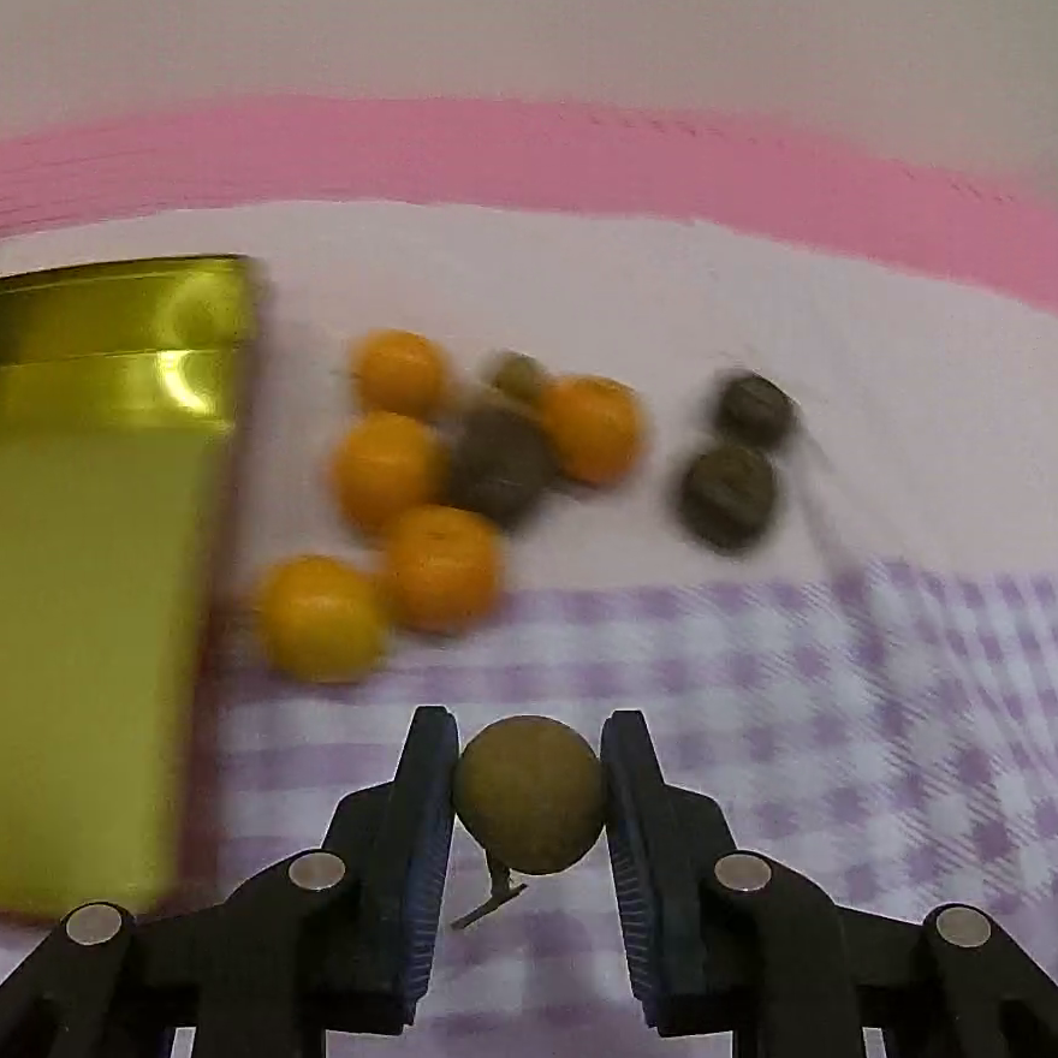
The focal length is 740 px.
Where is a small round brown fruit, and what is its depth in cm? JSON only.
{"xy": [532, 795], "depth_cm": 10.2}
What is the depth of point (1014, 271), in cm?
45.1
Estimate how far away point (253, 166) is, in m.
0.371
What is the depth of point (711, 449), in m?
0.258
